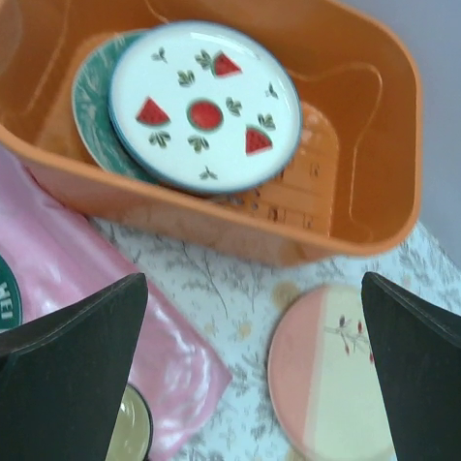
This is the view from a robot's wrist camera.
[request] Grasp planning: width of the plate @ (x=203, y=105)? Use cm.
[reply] 20.5 centimetres
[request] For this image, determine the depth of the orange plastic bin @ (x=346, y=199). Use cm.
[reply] 47.3 centimetres
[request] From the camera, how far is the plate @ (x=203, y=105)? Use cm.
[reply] 41.5 centimetres
